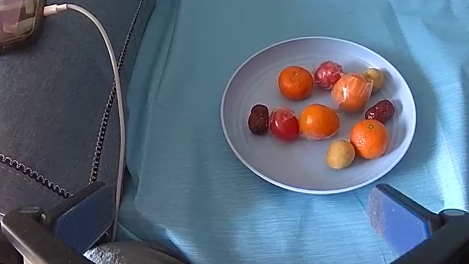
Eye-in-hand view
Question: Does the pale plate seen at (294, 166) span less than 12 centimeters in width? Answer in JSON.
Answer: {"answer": false}

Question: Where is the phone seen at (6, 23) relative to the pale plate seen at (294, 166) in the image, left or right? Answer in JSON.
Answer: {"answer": "left"}

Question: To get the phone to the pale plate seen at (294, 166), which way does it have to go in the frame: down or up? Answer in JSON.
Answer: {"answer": "down"}

